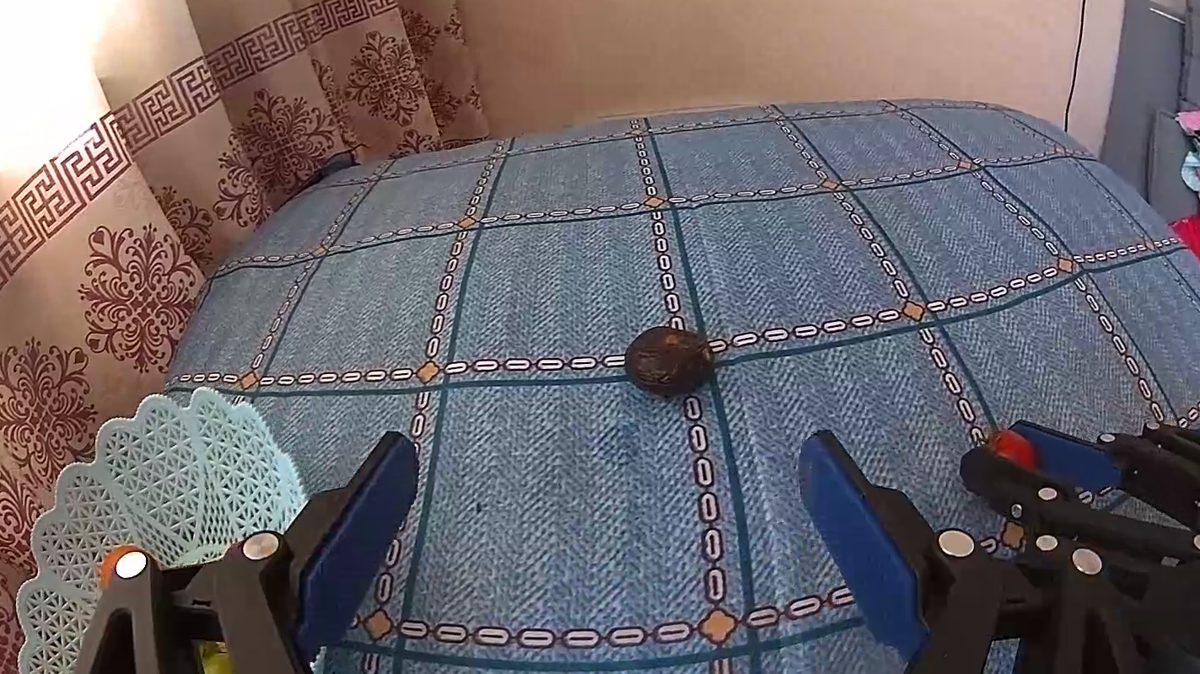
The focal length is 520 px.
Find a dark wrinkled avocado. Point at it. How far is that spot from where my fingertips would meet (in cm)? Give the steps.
Where the fingertips would meet: pixel (602, 433), depth: about 13.1 cm
Dark wrinkled avocado: pixel (667, 363), depth: about 20.7 cm
Ahead = object depth - fingertip depth = 20.7 - 13.1 = 7.6 cm
Right of the fingertips: about 2.6 cm
Down from the fingertips: about -0.9 cm
Distance = sqrt(ahead^2 + right^2 + down^2) = sqrt(7.6^2 + 2.6^2 + (-0.9)^2) = 8.1 cm
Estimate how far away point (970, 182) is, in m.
0.30
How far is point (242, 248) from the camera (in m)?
0.38
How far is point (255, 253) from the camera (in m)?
0.36
